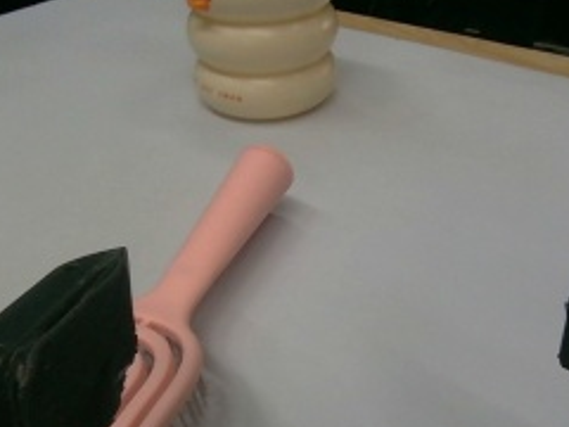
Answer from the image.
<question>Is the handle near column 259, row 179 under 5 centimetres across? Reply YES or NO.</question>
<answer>YES.</answer>
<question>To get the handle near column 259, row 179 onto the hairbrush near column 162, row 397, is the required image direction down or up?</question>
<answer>Down.</answer>
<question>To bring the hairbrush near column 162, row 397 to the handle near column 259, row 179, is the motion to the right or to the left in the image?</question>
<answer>Right.</answer>
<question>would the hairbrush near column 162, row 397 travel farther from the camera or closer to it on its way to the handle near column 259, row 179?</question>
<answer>Farther.</answer>
